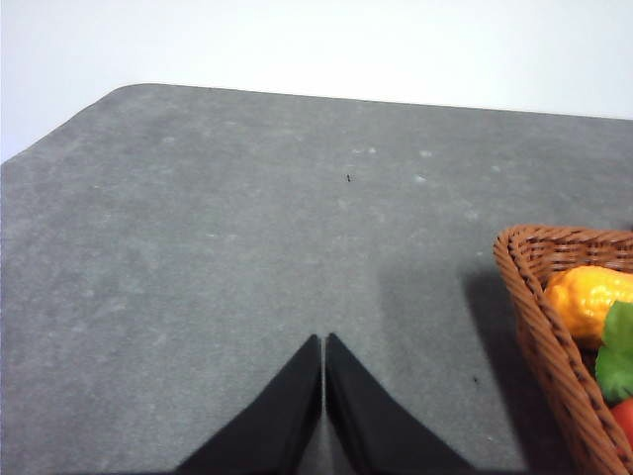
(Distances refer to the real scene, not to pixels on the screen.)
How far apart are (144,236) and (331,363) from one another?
300 millimetres

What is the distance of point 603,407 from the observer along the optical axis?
0.178 m

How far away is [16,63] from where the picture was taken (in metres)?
0.699

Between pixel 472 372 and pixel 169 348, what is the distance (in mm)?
183

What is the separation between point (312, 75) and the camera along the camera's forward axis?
0.707 m

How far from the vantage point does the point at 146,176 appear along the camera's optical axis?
453mm

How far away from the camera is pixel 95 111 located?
60.5cm

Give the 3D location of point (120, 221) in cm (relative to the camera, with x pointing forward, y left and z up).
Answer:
(38.2, 17.7, 1.3)

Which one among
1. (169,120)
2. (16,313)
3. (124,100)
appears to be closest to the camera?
(16,313)

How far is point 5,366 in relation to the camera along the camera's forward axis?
0.251 metres

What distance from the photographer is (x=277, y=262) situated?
35.1 cm

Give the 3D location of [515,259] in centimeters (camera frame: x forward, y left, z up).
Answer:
(26.0, -10.7, -1.3)

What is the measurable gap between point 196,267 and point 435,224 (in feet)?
0.714

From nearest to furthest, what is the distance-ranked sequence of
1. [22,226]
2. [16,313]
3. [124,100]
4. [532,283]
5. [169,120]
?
[532,283] → [16,313] → [22,226] → [169,120] → [124,100]

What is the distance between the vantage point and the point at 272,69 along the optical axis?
2.304 ft

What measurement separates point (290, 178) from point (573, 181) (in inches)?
12.74

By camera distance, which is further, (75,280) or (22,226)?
(22,226)

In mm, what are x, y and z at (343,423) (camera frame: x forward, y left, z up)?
(87, -3, -36)

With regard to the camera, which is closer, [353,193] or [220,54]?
[353,193]

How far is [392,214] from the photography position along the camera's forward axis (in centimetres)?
42.9

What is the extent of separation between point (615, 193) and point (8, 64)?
870 millimetres

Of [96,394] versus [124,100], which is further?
[124,100]

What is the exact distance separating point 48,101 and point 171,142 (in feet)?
1.157
